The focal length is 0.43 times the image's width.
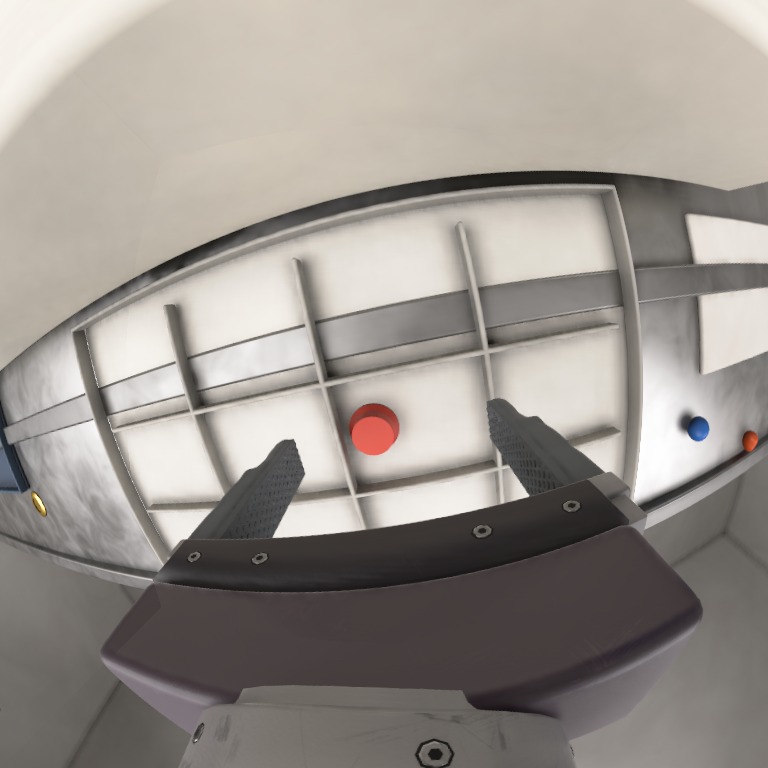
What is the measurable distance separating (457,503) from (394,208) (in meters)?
0.22

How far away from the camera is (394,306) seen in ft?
0.70

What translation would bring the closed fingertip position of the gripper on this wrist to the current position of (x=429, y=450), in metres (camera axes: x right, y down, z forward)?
(0.029, 0.017, 0.055)

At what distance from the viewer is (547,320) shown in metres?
0.21

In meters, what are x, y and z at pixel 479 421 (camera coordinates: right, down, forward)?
(0.069, 0.027, 0.232)

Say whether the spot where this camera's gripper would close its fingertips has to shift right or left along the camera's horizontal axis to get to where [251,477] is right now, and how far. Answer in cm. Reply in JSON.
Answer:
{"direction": "left", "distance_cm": 6.5}

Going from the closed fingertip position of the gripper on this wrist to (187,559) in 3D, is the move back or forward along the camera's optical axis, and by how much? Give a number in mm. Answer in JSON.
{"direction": "back", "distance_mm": 117}

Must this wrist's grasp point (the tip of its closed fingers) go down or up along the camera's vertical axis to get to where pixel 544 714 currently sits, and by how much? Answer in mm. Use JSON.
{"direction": "down", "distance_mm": 16}

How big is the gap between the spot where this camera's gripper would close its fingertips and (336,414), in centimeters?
6.0

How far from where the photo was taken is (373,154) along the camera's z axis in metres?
0.12

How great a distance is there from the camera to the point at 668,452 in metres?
0.24

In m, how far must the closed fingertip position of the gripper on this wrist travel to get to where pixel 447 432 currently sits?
0.07

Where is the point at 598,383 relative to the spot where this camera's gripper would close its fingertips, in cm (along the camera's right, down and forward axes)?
(16.4, -3.2, 3.9)

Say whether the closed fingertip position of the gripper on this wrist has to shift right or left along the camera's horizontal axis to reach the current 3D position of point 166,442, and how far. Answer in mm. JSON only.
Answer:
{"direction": "left", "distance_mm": 199}

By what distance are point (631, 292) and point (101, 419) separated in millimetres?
472

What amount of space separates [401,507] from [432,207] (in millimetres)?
224

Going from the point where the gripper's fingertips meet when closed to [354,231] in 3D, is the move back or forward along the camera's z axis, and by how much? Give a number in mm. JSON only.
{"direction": "forward", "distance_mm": 22}

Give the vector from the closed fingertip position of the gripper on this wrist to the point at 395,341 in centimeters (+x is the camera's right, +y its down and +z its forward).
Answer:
(0.3, -6.0, 3.6)

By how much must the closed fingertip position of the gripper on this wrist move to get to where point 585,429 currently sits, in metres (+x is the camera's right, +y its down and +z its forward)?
(0.158, 0.005, 0.048)

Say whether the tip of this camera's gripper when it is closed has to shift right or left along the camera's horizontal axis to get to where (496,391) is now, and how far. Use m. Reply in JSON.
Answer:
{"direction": "right", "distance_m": 0.076}
